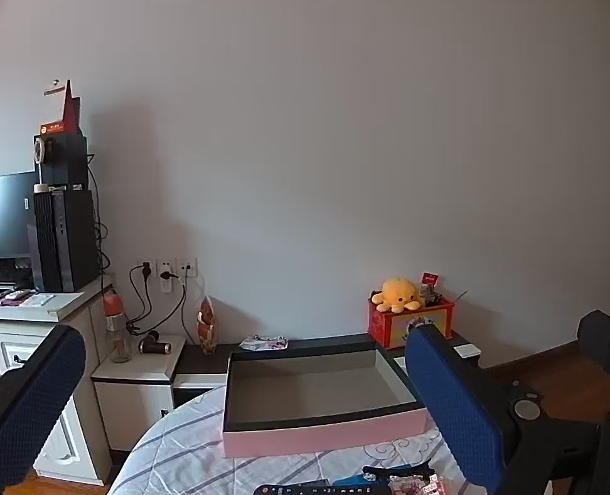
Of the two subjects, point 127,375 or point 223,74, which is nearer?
point 127,375

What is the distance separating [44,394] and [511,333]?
222.5 centimetres

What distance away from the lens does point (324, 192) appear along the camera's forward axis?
1.62 metres

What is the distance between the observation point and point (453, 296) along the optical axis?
5.850 ft

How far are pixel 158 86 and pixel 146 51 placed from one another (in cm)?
18.7

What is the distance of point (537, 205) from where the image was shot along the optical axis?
71.34 inches

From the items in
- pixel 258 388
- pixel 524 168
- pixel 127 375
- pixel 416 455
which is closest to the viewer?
pixel 416 455

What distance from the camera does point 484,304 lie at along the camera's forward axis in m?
1.82

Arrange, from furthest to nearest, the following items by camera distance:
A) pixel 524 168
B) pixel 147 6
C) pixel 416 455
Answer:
pixel 524 168
pixel 147 6
pixel 416 455

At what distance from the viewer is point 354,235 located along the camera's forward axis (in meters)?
1.66

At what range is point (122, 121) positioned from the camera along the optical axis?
4.743ft

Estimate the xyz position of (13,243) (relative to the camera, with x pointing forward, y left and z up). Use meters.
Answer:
(1.275, 1.199, -0.007)

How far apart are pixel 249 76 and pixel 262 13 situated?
31.7cm

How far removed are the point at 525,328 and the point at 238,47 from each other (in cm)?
206.5

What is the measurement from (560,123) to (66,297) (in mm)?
2546

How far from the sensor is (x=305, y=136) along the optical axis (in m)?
1.58

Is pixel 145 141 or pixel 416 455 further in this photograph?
pixel 145 141

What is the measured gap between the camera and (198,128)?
4.931ft

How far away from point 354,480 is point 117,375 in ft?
3.62

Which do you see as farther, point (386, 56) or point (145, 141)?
point (386, 56)

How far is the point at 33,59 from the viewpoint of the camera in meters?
1.33

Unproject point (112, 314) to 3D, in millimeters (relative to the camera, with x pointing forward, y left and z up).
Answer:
(1257, 682, -253)

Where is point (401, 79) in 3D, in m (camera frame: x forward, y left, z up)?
(1.614, -0.463, 0.748)
